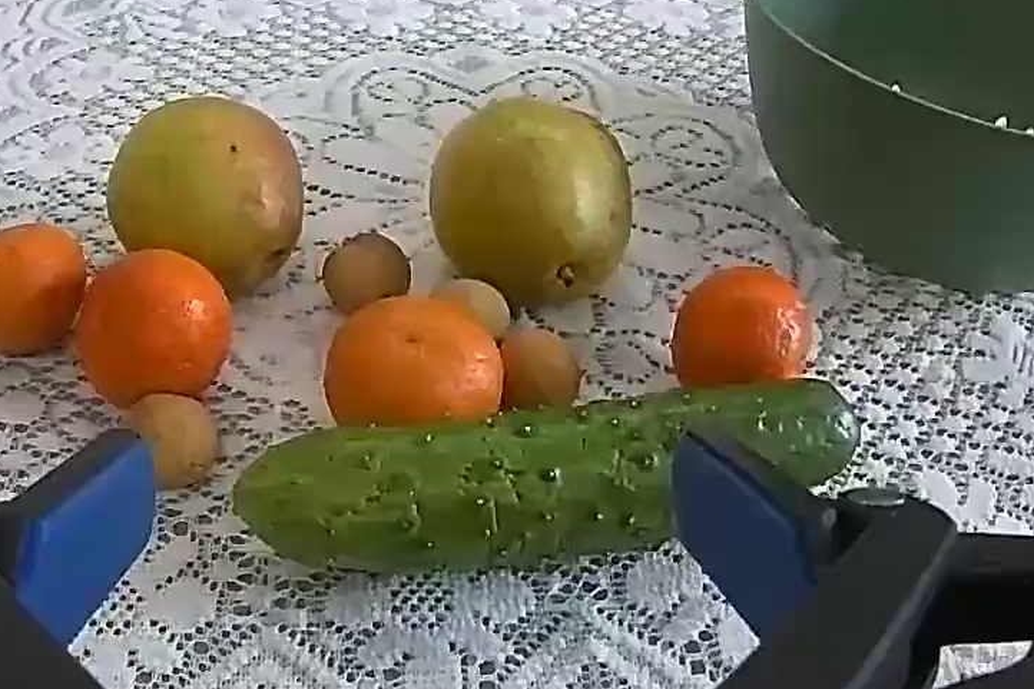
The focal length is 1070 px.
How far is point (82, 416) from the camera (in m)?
0.30
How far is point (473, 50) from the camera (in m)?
0.51
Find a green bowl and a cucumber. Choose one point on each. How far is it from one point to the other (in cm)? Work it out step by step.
Green bowl: pixel (1014, 85), depth ≈ 43.7 cm
Cucumber: pixel (567, 479), depth ≈ 24.2 cm
Difference in the image plane ≈ 26.9 cm
Depth difference = 43.7 - 24.2 = 19.5 cm
Total distance = √(difference in the image plane² + depth difference²) = √(26.9² + 19.5²) = 33.2 cm
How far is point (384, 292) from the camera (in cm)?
33.2
